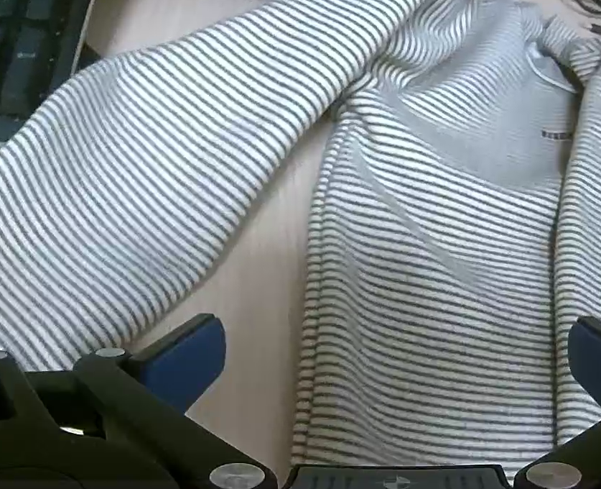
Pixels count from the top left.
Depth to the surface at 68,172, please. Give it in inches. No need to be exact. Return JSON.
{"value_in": 8}
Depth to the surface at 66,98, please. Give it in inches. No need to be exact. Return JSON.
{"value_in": 8}
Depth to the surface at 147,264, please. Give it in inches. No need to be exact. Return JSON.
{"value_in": 8}
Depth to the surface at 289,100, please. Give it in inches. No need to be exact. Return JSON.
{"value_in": 8}
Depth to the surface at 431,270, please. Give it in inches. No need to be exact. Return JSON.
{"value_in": 8}
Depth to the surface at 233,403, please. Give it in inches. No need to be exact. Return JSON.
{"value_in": 7}
